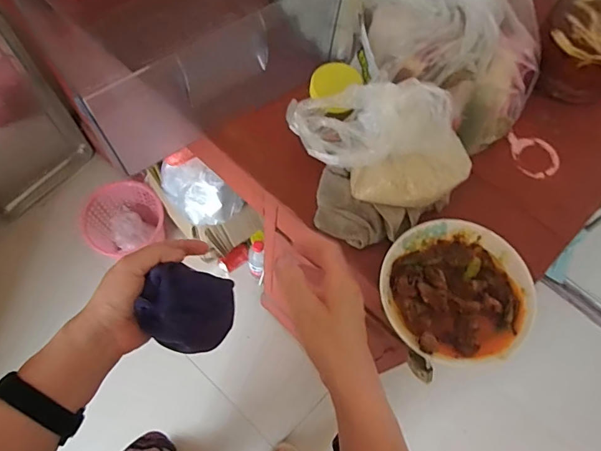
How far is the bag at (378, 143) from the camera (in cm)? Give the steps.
Edge pixels: (301, 142), (462, 142)
Actual size: about 20.3 cm
Size in pixels = 462 - 301 = 161 px
Focal length: about 450 px
Distance = focal length * actual size / size in pixels = 450 * 20.3 / 161 = 56.7 cm
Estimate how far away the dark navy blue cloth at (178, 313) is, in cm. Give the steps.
Edge pixels: (134, 308), (234, 308)
Actual size: about 9.4 cm
Size in pixels = 234 - 134 = 100 px
Distance = focal length * actual size / size in pixels = 450 * 9.4 / 100 = 42.3 cm
